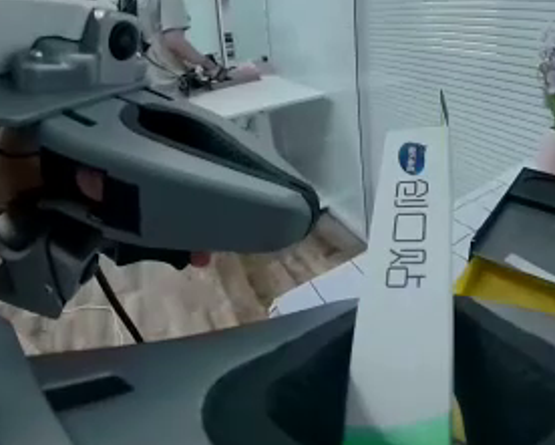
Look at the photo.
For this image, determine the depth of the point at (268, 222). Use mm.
Its depth is about 118 mm.
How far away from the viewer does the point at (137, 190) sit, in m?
About 0.105 m from the camera.
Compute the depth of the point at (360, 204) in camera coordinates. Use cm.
The camera is 152.4 cm from the point at (360, 204).
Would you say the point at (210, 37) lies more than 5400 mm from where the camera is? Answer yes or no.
No
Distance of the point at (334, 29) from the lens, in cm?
117.1 cm or so.
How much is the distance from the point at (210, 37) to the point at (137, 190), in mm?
I'd say 4147 mm.
